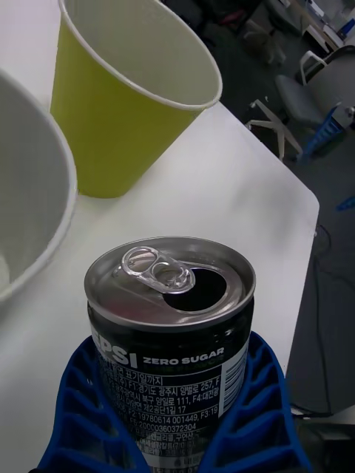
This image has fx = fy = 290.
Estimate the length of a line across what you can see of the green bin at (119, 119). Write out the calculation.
Real span ≈ 21.0 cm
Edge pixels: (52, 99), (219, 99)
Span in the image = 219 - 52 = 167 px
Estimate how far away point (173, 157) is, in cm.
62.0
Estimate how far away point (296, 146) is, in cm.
262.5
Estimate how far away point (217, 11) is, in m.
2.08
